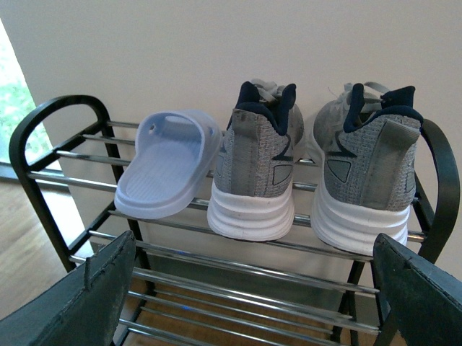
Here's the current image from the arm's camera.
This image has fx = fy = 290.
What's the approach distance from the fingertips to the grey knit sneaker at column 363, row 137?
117 mm

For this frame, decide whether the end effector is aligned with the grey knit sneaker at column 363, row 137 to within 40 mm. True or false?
False

